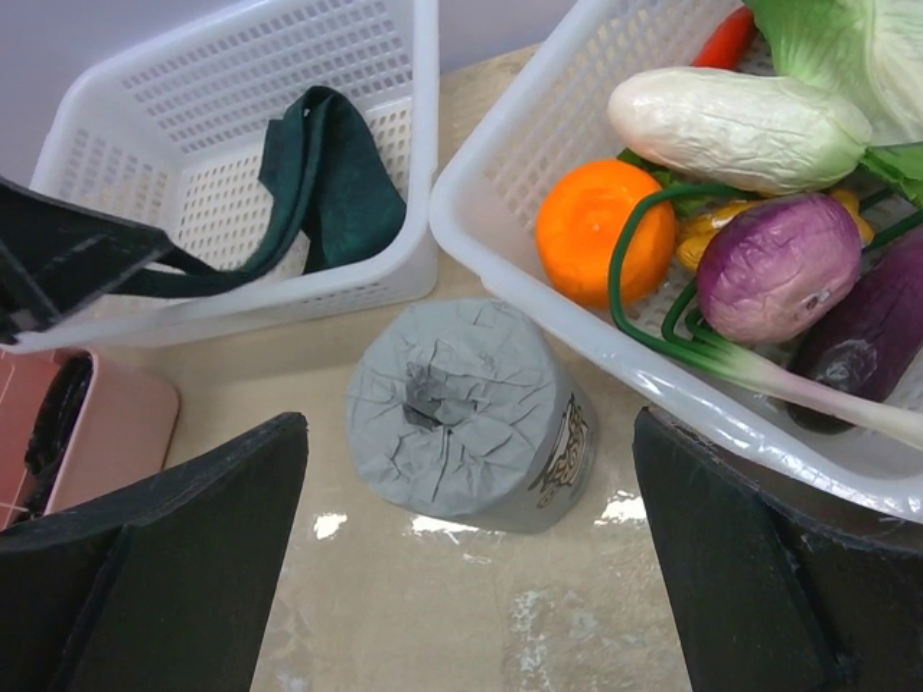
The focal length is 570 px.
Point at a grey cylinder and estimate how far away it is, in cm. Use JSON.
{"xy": [472, 428], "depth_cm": 24.0}
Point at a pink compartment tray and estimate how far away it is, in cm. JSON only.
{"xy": [120, 440], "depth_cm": 40.2}
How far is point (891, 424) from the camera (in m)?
0.200
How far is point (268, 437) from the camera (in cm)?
12.3
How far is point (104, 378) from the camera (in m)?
0.388
